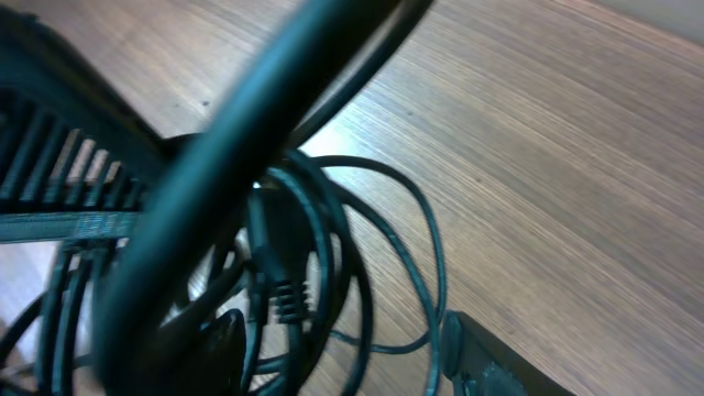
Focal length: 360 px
Robot, how far forward along the gripper's pointing direction is the ribbed moulded plug seen at (288, 292) from your fingertips? A rough figure will do.
about 1 cm
Which way must you shift to be aligned with the ribbed moulded plug seen at (288, 292): left or right?
left
